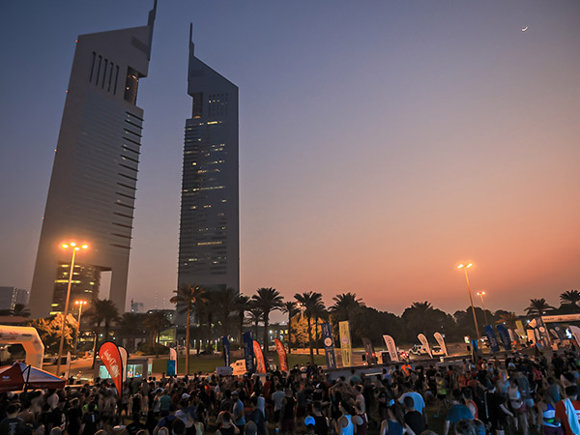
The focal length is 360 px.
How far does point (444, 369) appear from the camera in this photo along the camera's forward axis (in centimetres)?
1856

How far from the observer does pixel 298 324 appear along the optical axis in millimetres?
70737

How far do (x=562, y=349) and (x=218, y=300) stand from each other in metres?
44.7

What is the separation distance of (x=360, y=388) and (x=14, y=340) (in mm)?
24271

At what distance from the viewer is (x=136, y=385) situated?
19.2 metres

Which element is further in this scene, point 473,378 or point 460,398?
point 473,378

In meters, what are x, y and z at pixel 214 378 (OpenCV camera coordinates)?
(-3.50, 7.44, 16.18)

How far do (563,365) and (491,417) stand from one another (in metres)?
11.2

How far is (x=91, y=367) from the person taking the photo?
43.4 metres

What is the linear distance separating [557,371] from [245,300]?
45.8 m

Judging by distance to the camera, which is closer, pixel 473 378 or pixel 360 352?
pixel 473 378

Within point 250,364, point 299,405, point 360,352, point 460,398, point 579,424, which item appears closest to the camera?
point 579,424

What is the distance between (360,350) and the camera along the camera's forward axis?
61.1 meters

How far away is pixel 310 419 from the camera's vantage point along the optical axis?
6234mm

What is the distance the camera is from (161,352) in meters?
55.0

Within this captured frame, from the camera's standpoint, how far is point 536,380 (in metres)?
13.9

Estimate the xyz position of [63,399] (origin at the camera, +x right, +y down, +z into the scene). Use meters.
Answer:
(-8.11, 6.55, 12.38)

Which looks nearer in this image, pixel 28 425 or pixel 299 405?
pixel 28 425

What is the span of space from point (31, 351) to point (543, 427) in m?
30.3

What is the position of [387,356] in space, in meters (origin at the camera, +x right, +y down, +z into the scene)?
(8.21, 11.86, 30.48)

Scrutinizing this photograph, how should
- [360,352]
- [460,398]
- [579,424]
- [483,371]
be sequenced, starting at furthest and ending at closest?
1. [360,352]
2. [483,371]
3. [460,398]
4. [579,424]

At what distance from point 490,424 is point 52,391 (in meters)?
13.2

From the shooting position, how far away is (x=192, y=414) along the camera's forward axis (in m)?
8.63
